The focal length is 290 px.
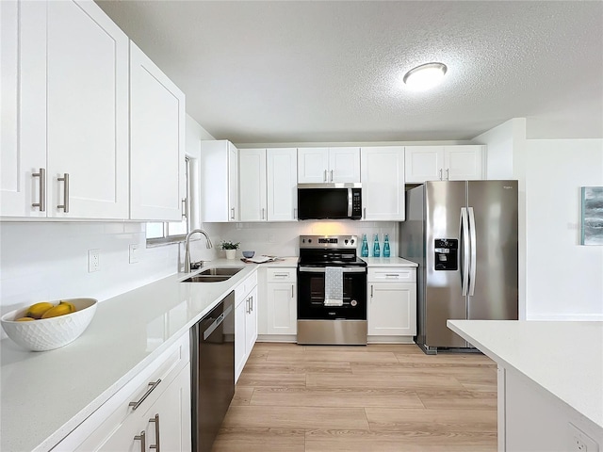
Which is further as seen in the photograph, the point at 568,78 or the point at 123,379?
the point at 568,78

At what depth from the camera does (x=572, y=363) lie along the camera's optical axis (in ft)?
2.82

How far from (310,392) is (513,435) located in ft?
5.11

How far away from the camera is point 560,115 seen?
9.52 feet

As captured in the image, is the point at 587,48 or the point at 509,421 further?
the point at 587,48

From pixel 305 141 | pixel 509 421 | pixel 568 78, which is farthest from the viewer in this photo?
pixel 305 141

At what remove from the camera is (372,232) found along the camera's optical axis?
377cm

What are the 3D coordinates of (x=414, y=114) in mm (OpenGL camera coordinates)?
(1075, 1066, -2812)

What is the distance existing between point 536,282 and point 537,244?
515 mm

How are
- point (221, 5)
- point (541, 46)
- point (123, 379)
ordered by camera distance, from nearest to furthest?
1. point (123, 379)
2. point (221, 5)
3. point (541, 46)

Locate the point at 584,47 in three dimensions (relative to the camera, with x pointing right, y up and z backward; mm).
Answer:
(1702, 1073, -1771)

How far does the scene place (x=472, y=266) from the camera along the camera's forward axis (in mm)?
2920

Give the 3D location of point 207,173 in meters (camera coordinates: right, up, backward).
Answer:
(-1.01, 0.56, -3.17)

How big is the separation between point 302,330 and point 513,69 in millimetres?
2869

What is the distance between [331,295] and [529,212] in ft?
9.62

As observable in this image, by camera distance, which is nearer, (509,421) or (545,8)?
(509,421)

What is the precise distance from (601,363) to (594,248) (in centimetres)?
420

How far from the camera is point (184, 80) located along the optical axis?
2.12 meters

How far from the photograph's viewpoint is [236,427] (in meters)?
1.92

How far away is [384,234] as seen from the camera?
3777 mm

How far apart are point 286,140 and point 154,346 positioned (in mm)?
3091

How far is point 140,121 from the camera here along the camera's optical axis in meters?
1.43

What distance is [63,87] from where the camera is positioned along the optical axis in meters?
0.97
